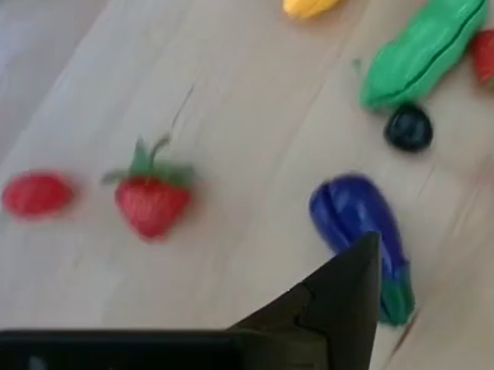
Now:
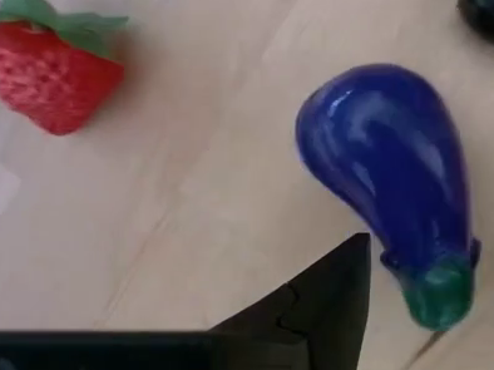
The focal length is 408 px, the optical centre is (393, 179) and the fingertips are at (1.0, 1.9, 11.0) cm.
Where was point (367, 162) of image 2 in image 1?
[346, 229]
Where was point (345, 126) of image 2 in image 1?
[334, 208]
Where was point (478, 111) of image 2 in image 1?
[405, 192]
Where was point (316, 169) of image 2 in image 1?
[323, 233]
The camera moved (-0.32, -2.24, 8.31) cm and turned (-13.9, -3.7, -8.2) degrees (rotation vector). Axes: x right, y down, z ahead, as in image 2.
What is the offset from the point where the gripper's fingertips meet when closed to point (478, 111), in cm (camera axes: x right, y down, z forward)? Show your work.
Same point in image 1: (405, 192)
Lens distortion: small
Without the rotation = (405, 192) rotated by (13.9, 3.7, 8.2) degrees = (437, 95)
Disparity in x = 437 - 478 = -41 px
Pixels from centre = 437 - 393 = 44 px
Depth = (focal length * move right - pixels from centre * move ahead) / disparity = (408 * (-0.32) - 44 * 8.31) / (-41) = (-130.56 - 365.64) / (-41) = -496.2 / (-41) = 12.1 cm
Right of the camera = (x - centre x) * depth / focal length = (478 - 393) * 12.1 / 408 = 2.5 cm
Down from the camera = (y - centre y) * depth / focal length = (111 - 179) * 12.1 / 408 = -2.0 cm
Offset = (right, down, depth) - fingertips = (2.5, -2.0, 12.1) - (1.0, 1.9, 11.0) = (1.5, -3.9, 1.1) cm
Is that point where the fingertips would close? no
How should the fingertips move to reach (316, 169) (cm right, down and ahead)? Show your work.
Same point in image 1: (323, 233)
Lens distortion: small
Without the rotation = (323, 233) rotated by (13.9, 3.7, 8.2) degrees = (350, 125)
Disparity in y = 125 - 169 = -44 px
Pixels from centre = 125 - 179 = -54 px
Depth = (focal length * move down - pixels from centre * move ahead) / disparity = (408 * (-2.24) - (-54) * 8.31) / (-44) = (-913.92 - (-448.74)) / (-44) = -465.18 / (-44) = 10.6 cm
Right of the camera = (x - centre x) * depth / focal length = (316 - 393) * 10.6 / 408 = -2.0 cm
Down from the camera = (y - centre y) * depth / focal length = (169 - 179) * 10.6 / 408 = -0.3 cm
Offset = (right, down, depth) - fingertips = (-2.0, -0.3, 10.6) - (1.0, 1.9, 11.0) = (-3.0, -2.2, -0.4) cm
Is that point where the fingertips would close? no
